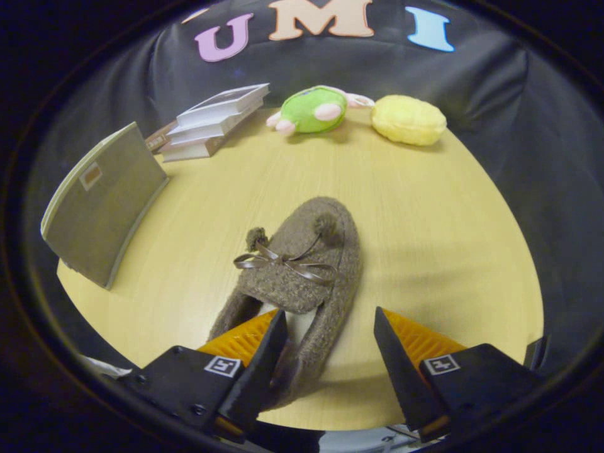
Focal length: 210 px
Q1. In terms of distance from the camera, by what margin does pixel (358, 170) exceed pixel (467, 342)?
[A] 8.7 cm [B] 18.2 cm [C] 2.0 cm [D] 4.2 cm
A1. B

